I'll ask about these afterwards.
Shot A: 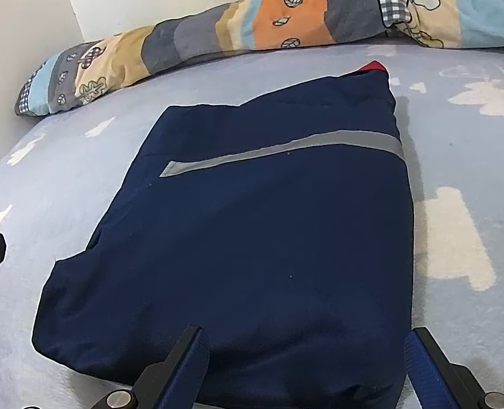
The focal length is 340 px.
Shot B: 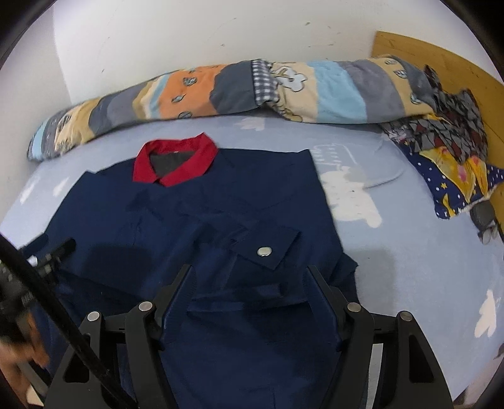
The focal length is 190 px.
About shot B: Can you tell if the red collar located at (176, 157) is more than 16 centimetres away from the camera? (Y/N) Y.
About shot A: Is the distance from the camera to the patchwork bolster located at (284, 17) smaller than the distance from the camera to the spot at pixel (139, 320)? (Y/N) N.
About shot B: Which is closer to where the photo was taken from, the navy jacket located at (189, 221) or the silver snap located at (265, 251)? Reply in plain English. The silver snap.
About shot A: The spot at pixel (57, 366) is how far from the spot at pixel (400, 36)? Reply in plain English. They're about 84.4 centimetres apart.
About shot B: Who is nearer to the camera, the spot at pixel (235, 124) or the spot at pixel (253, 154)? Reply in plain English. The spot at pixel (253, 154) is the nearer one.
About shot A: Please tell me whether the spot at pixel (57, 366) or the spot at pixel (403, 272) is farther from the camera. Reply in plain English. The spot at pixel (57, 366) is the farther one.
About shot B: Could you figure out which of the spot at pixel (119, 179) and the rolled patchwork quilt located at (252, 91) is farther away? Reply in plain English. The rolled patchwork quilt located at (252, 91) is further.
